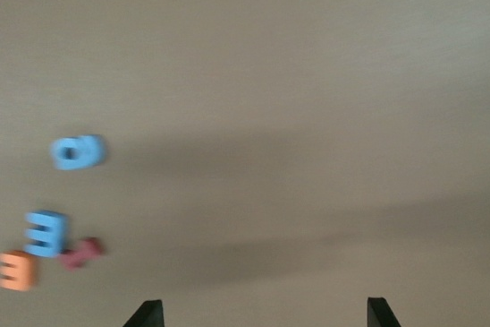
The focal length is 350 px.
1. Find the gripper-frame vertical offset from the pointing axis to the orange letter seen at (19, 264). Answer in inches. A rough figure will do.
1 in down.
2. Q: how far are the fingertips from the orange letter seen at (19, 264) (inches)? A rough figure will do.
~9 in.
